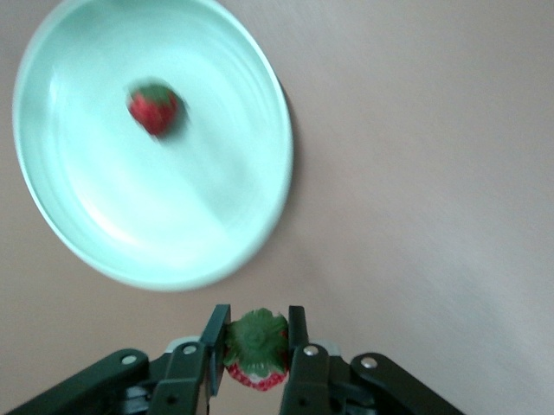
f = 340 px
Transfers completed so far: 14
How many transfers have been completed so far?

14 transfers

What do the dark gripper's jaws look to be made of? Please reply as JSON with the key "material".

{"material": "probably plastic"}

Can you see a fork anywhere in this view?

No, there is no fork in view.

Which is closer to where the photo was taken from, the shallow mint-green plate at (174, 217) or the point at (258, 360)? Reply in plain English.

The point at (258, 360) is closest.

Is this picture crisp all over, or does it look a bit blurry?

A bit blurry

